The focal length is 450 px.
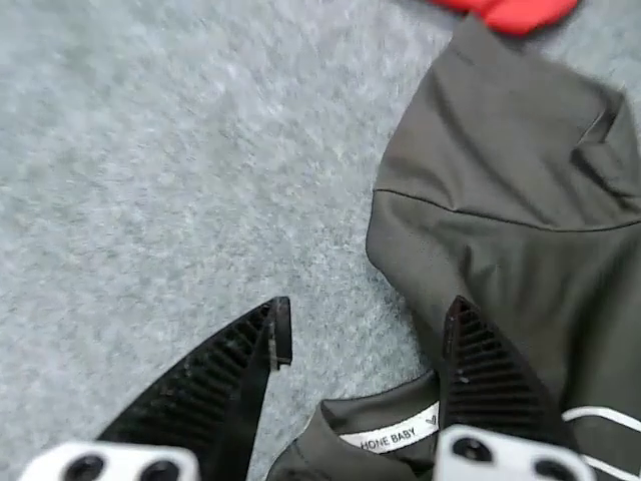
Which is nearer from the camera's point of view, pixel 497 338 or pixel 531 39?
pixel 497 338

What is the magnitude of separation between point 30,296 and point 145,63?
0.127m

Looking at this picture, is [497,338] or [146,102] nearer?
[497,338]

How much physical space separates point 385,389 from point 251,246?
9.2 cm

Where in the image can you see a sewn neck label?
[391, 437]

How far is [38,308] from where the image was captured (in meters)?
0.217

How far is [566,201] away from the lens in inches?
8.15

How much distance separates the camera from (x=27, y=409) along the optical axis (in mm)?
216

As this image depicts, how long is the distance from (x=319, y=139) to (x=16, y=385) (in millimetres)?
186

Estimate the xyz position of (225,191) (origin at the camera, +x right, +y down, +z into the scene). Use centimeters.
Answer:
(-4.0, -2.1, 21.9)

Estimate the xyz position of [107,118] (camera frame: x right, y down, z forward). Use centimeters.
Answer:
(-10.4, -6.0, 23.5)

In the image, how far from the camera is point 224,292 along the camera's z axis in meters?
0.217

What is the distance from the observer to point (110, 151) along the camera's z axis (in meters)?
0.223

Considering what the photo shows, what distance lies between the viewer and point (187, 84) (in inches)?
8.78

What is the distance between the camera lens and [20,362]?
8.53 inches

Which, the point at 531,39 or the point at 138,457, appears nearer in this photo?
the point at 138,457

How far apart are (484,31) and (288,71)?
0.102m

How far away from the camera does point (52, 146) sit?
0.765ft
